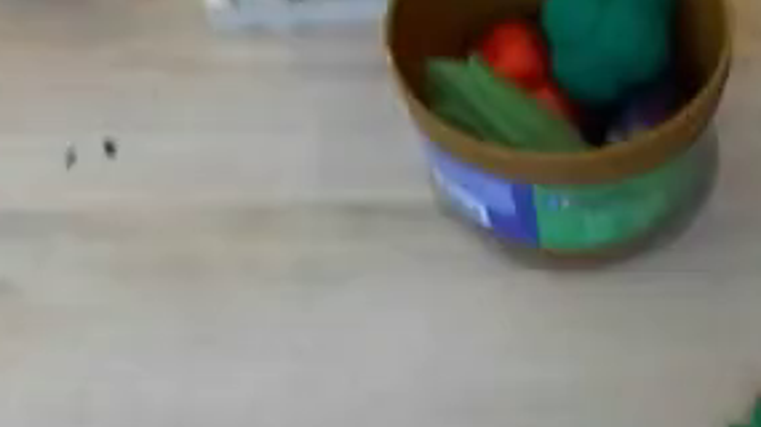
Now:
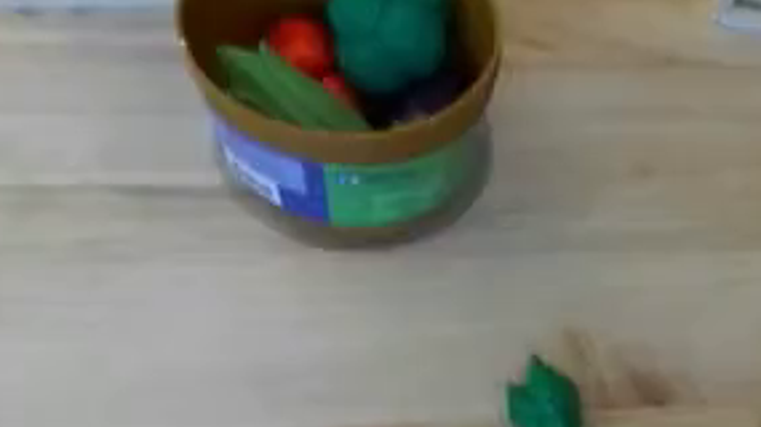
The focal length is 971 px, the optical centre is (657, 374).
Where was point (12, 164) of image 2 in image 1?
[237, 184]
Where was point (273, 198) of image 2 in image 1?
[482, 220]
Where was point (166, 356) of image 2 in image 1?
[373, 386]
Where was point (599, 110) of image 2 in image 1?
out of view
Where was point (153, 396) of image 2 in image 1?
out of view
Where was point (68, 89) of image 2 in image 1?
[291, 105]
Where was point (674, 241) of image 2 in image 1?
out of view
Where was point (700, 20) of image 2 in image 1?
out of view
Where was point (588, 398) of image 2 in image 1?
out of view
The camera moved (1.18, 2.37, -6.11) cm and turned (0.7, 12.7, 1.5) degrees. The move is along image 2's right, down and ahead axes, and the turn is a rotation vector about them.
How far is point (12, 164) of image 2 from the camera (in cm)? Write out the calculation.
In image 1: (237, 184)
Lens distortion: small
Corrected for the turn = (237, 184) rotated by (-0.7, -12.7, -1.5) degrees = (-55, 187)
Disparity in x = -55 - 12 = -67 px
Pixels from centre = -55 - 657 = -712 px
Depth = (focal length * move right - pixels from centre * move ahead) / disparity = (971 * 1.18 - (-712) * (-6.11)) / (-67) = (1145.78 - 4350.32) / (-67) = -3204.54 / (-67) = 47.8 cm
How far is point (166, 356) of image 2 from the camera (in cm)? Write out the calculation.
In image 1: (373, 386)
Lens distortion: small
Corrected for the turn = (373, 386) rotated by (-0.7, -12.7, -1.5) degrees = (119, 411)
Disparity in y = 411 - 356 = 55 px
Pixels from centre = 411 - 374 = 37 px
Depth = (focal length * move down - pixels from centre * move ahead) / disparity = (971 * 2.37 - 37 * (-6.11)) / 55 = (2301.27 - (-226.07)) / 55 = 2527.34 / 55 = 46.0 cm
